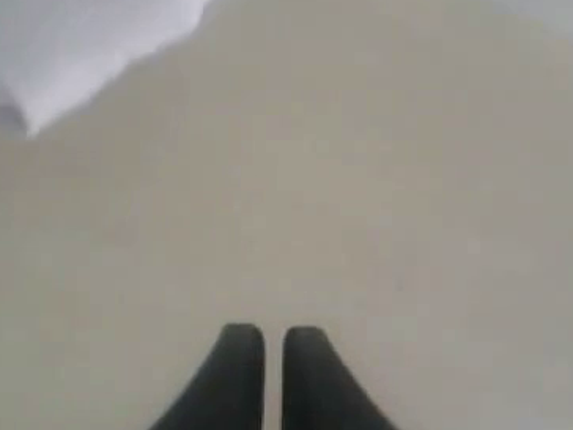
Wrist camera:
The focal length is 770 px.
[request] The spot at pixel (251, 153) to the spot at pixel (147, 369), how far (mm)? Number only.
[reply] 147
[request] Less than 250 mm between the lens and the spot at pixel (406, 352)? Answer yes or no.
[reply] no
[request] What distance is there between the spot at pixel (109, 174) and the spot at pixel (238, 125) (mm)? Number only.
[reply] 92
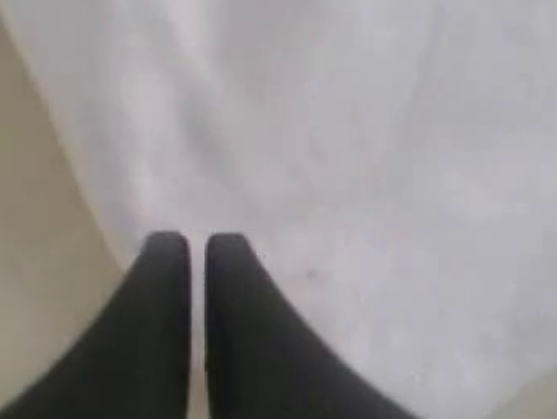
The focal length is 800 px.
[request] The spot at pixel (366, 44) to the spot at pixel (146, 288), how far (mm)? Number only.
[reply] 59
[request] Less than 200 mm between the lens and the spot at pixel (330, 164)? Answer yes or no.
[reply] yes
[request] What distance is there between the spot at pixel (36, 298) and the spot at pixel (330, 164) (mm)? Number only.
[reply] 56
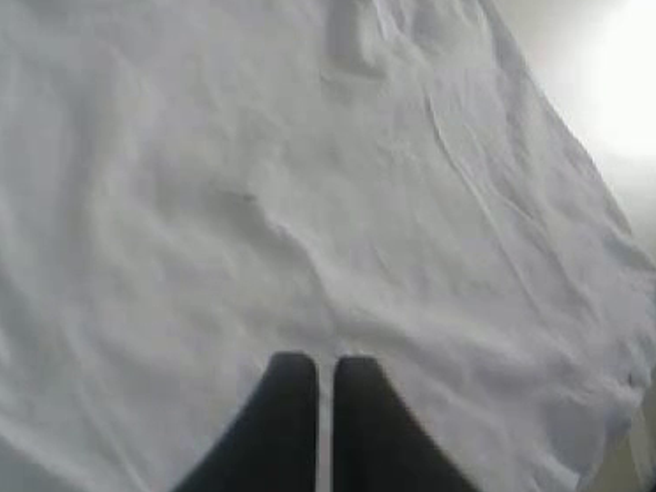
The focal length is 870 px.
[request] The spot at pixel (461, 425) to the spot at pixel (475, 39), how far (mm)? Number only.
[reply] 245
[request] Less than 800 mm between the lens and the spot at pixel (334, 265)? Answer yes or no.
[reply] yes
[request] What distance is there between the spot at pixel (258, 175) and the spot at pixel (369, 284) (mm)? Number only.
[reply] 70
